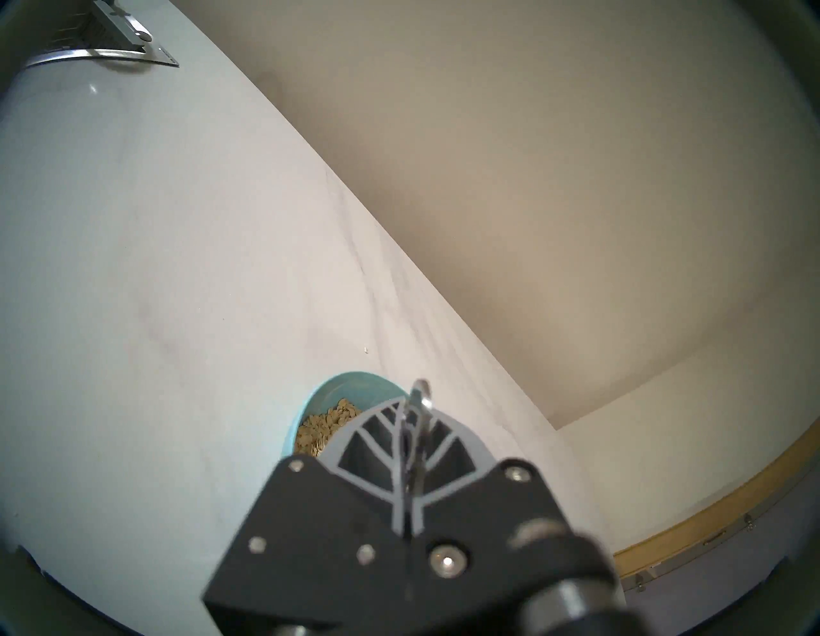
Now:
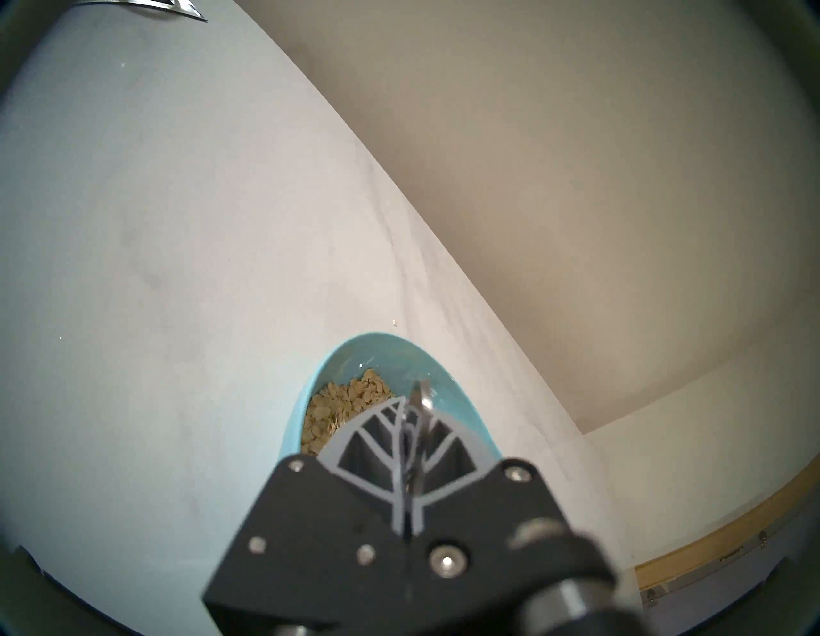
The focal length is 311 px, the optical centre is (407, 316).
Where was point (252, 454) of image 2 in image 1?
[255, 476]
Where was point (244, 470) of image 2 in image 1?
[251, 489]
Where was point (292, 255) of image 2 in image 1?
[273, 303]
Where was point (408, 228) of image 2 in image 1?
[379, 252]
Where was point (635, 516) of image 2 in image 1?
[611, 505]
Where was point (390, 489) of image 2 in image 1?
on the gripper
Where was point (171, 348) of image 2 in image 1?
[188, 402]
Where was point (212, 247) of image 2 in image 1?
[208, 309]
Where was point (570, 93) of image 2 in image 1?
[528, 114]
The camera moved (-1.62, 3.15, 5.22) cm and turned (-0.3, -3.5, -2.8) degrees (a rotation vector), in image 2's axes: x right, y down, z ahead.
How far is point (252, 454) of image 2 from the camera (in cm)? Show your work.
In image 1: (255, 476)
Lens distortion: too large to triangulate
Depth by eye: about 14.8 cm
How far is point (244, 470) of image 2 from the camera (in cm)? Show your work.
In image 1: (251, 489)
Lens distortion: too large to triangulate
Depth by eye: about 14.0 cm
